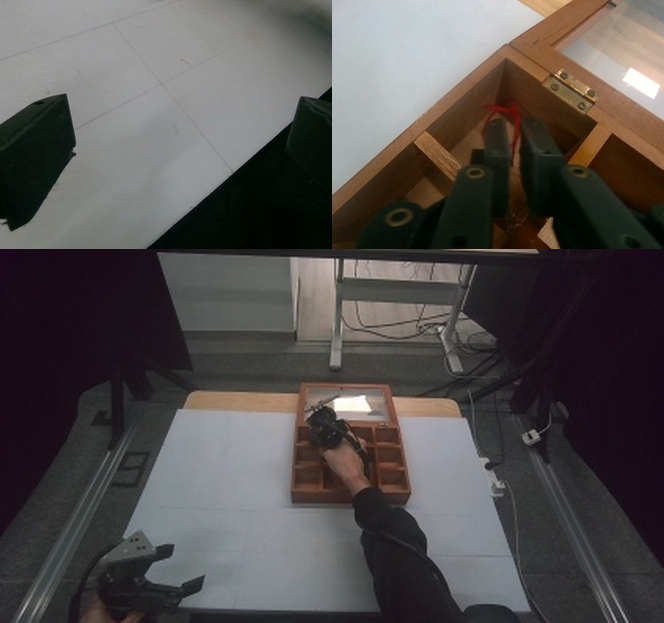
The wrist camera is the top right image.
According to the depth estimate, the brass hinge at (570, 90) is 11 centimetres from the camera.
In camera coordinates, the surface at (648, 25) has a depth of 21 centimetres.
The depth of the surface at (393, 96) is 17 centimetres.
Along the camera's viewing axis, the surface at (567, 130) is 12 centimetres out.
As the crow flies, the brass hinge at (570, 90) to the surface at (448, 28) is 13 centimetres.
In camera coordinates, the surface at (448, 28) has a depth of 20 centimetres.
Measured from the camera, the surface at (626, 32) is 21 centimetres away.
